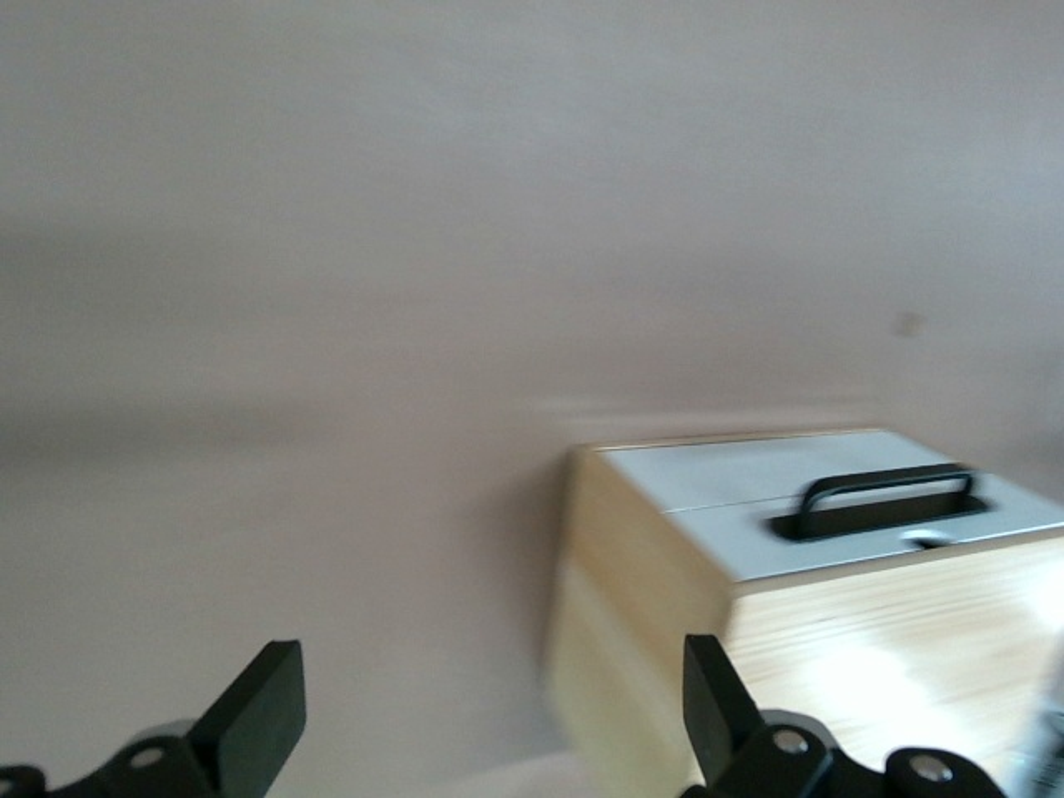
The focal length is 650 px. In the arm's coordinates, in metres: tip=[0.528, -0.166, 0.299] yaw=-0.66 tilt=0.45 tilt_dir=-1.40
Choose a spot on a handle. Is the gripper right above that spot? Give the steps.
Handle: pixel (888, 487)
Going straight down, the gripper lands at: (366, 339)
Gap right in the image ≈ 0.311 m
Gap up in the image ≈ -0.095 m
Image right, in the arm's axes = (cos(yaw), sin(yaw)) = (cos(-0.66), sin(-0.66)) = (0.790, -0.613)
Image up, in the arm's axes = (-sin(yaw), cos(yaw)) = (0.613, 0.790)
Move = gap right × image right + gap up × image up = 0.311 × (0.790, -0.613) + (-0.095) × (0.613, 0.790) = (0.187, -0.266) m
New position = tip + move = (0.528, -0.166) + (0.187, -0.266) = (0.715, -0.432) m
Length of the move = √(0.187² + (-0.266)²) = 0.325 m
Lined up (within 0.02 m)? 0.325 ≥ 0.02, so no
